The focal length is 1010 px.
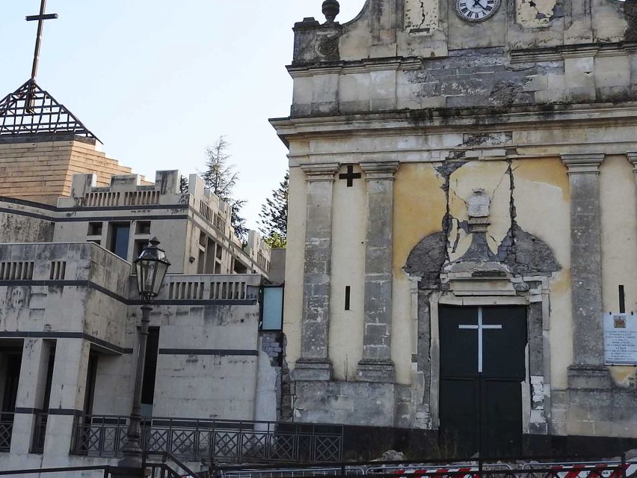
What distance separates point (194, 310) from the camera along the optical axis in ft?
84.2

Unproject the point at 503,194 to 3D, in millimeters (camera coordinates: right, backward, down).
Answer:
(4222, -23650, -1022)

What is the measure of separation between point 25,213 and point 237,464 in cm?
1713

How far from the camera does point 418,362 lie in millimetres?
23104

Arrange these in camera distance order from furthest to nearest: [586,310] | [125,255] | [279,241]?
[279,241] → [125,255] → [586,310]

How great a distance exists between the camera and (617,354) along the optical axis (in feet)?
72.8

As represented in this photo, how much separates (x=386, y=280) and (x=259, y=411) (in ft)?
14.2

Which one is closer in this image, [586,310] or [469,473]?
[469,473]

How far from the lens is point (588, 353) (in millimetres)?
22330

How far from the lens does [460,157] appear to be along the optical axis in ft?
78.5

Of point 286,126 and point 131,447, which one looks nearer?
point 131,447

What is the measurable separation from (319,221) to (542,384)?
20.3 ft

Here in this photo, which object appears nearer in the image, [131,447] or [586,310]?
[131,447]

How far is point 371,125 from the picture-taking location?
24253mm

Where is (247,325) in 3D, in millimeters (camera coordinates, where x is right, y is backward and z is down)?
(-1749, -25027, 2138)

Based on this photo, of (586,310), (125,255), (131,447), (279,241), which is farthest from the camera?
(279,241)

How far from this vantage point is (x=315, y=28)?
2547cm

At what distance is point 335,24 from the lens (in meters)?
25.4

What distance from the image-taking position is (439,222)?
77.8ft

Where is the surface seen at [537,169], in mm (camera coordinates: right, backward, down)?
(4989, -23678, -1604)

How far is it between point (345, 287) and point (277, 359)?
7.88 ft

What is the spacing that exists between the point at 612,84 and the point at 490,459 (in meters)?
11.8

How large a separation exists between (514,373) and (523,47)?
25.0ft
